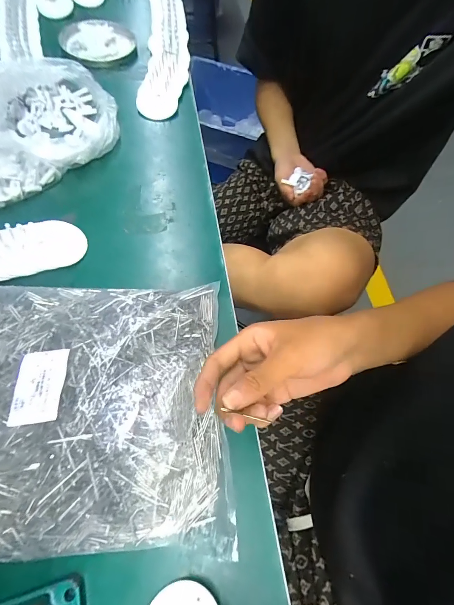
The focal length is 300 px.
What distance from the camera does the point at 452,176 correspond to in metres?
0.601

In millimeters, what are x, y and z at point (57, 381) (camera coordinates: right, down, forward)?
(-138, 65, 246)

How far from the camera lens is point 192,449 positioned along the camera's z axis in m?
0.276

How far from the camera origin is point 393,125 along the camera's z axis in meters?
0.452

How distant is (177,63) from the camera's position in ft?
1.700

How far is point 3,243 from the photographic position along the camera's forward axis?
0.323 m

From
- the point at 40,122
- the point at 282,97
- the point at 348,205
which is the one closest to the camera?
the point at 40,122

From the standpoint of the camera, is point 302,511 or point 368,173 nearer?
point 302,511

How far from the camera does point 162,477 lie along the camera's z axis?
0.849ft

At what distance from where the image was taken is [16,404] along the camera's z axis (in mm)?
239

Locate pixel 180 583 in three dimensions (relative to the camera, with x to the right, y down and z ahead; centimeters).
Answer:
(-3.6, 22.1, 23.8)

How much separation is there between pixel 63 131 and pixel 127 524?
0.491 m

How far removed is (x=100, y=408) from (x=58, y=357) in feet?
0.187

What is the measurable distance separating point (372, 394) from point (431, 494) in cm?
8.3

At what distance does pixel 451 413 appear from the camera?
0.237 meters

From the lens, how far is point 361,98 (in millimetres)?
471

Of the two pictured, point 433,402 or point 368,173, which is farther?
point 368,173

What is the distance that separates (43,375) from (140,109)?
1.427 ft

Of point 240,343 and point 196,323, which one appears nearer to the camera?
point 240,343

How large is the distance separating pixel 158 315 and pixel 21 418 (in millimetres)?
139

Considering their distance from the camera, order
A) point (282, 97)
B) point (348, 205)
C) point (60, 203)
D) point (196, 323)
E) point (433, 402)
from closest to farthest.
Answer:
point (433, 402), point (196, 323), point (60, 203), point (348, 205), point (282, 97)

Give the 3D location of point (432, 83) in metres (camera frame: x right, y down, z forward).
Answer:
(0.273, -0.291, 0.400)

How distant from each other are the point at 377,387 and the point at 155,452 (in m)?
0.210
